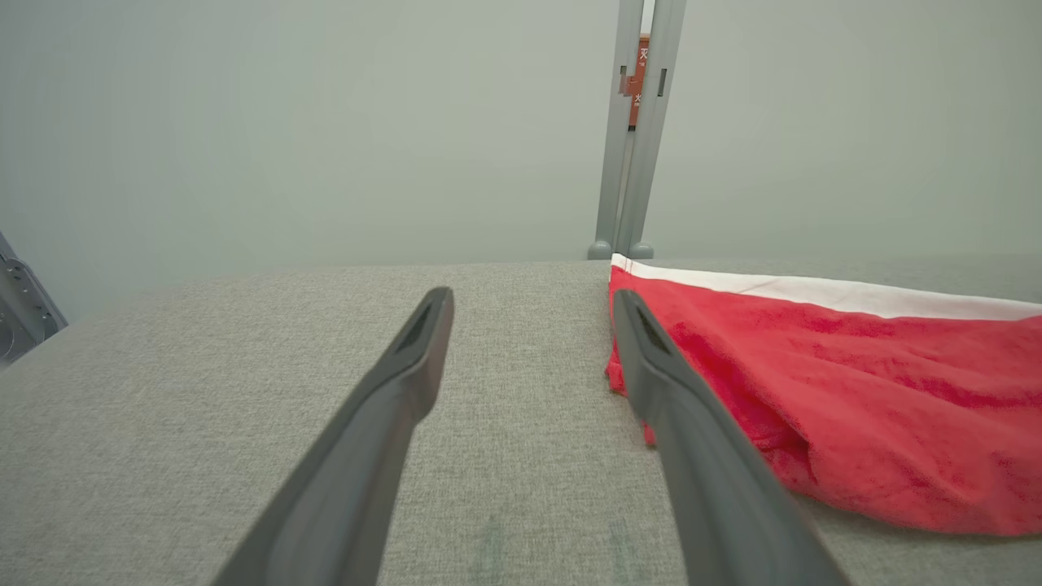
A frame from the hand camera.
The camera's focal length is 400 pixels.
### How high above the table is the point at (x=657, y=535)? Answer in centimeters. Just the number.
0.0

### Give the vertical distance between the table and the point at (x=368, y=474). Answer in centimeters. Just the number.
10.4

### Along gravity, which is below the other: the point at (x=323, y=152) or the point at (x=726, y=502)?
point at (x=323, y=152)

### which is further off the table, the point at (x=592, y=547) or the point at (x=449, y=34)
point at (x=449, y=34)

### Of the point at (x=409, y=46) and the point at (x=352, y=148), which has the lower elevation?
point at (x=352, y=148)

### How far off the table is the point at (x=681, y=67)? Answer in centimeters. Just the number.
12.9

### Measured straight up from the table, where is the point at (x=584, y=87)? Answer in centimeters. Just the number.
10.5

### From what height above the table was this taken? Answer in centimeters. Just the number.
16.1

